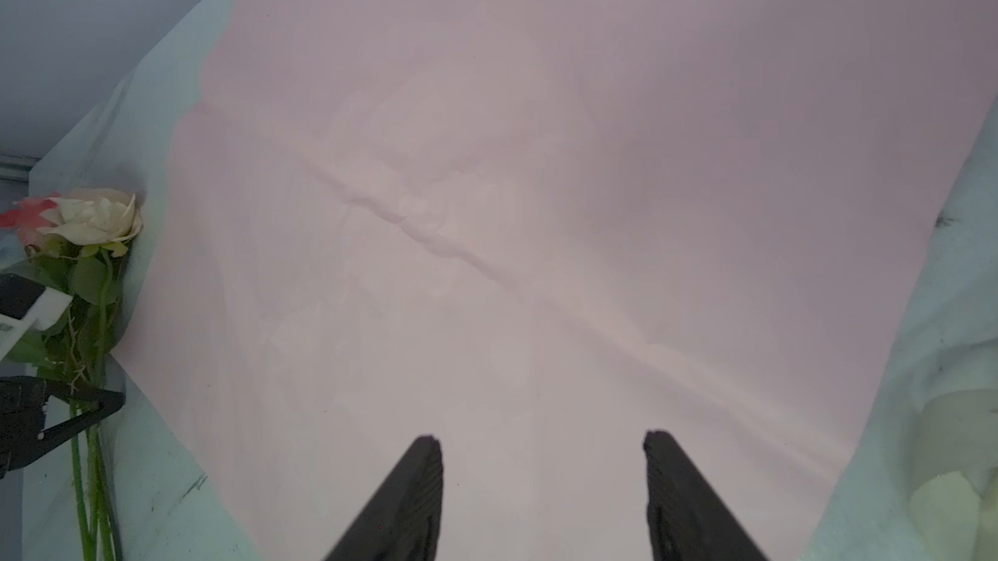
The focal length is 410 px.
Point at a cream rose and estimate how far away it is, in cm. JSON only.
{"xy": [95, 214], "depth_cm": 37.7}
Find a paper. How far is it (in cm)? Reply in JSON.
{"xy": [571, 146], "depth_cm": 23.5}
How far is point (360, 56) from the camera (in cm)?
31.6
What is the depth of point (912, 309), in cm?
16.5
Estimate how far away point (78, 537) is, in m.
0.426
